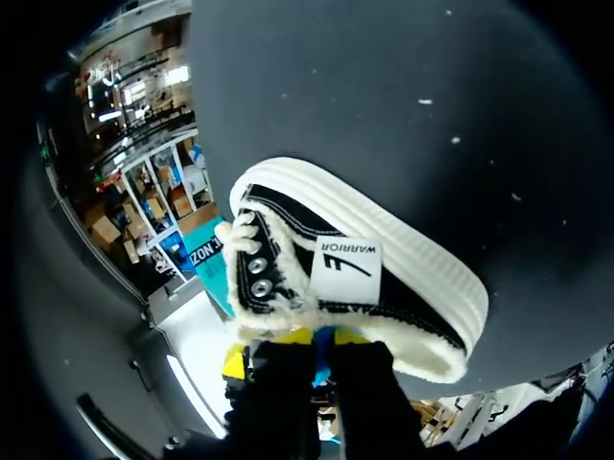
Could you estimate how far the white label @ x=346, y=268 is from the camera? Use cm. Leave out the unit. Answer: 10.4
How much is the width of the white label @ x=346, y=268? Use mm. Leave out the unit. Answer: 36
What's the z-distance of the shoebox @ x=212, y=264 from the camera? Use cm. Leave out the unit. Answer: 44.8
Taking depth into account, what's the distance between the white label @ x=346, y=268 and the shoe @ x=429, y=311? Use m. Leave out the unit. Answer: 0.051
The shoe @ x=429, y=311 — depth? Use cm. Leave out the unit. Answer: 9.2
